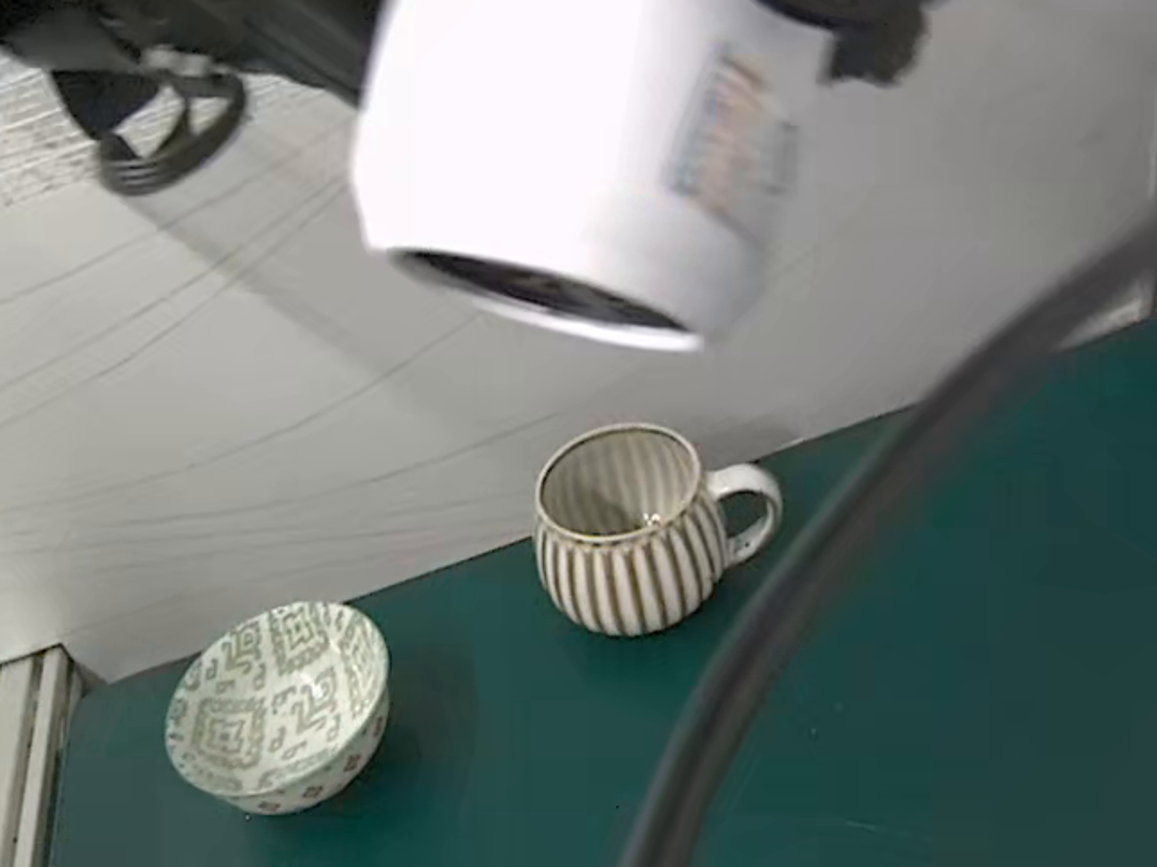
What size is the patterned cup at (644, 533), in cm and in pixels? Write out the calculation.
Physical size ~ 10.6 cm
Edge pixels: (604, 632), (684, 439)
Size in the image = sqrt((684 - 604)**2 + (632 - 439)**2) = 209 px
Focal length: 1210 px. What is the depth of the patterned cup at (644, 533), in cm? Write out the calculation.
Depth = focal length * physical size / size in the image = 1210 * 10.6 / 209 = 61.4 cm
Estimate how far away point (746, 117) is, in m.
0.19
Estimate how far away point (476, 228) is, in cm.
18.4
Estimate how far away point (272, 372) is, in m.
0.69
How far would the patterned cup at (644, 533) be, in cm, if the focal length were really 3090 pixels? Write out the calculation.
Depth = focal length * physical size / size in the image = 3090 * 10.6 / 209 = 156.7 cm
